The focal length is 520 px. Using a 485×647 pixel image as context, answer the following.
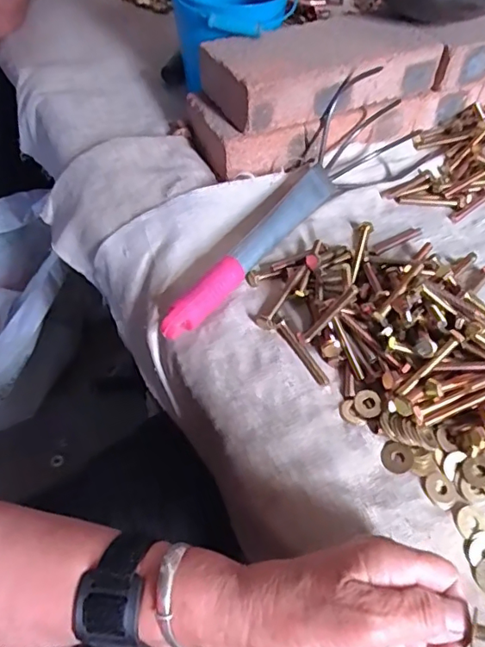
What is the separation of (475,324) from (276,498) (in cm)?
19.9

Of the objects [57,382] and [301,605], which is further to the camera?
[57,382]

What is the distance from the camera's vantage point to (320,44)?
51.7 cm

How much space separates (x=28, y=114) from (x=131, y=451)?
0.42m

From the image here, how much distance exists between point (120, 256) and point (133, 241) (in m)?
0.02

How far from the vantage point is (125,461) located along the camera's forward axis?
0.50 m

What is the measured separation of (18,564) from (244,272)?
266mm

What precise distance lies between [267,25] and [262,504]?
463 mm

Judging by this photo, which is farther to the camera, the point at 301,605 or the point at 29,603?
the point at 29,603

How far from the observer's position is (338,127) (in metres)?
0.54

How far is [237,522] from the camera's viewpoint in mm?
364

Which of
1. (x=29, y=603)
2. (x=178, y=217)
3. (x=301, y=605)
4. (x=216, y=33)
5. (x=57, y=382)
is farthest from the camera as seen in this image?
(x=57, y=382)

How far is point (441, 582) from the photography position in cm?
28.1

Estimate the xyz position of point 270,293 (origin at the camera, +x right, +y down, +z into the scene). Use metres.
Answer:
(0.024, -0.026, 0.451)

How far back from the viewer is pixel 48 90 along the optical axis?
1.966ft

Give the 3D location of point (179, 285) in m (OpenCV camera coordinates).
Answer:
(-0.055, -0.033, 0.454)

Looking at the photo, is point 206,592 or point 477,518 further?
point 477,518

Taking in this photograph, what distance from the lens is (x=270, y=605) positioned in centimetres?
26.4

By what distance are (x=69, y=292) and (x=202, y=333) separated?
695 mm

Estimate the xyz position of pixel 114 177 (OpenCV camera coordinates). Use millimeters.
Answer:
(-126, -144, 504)

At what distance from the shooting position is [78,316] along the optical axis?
1.05 metres

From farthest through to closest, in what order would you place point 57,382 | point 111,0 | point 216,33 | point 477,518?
point 57,382, point 111,0, point 216,33, point 477,518

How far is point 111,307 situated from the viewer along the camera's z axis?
0.50m
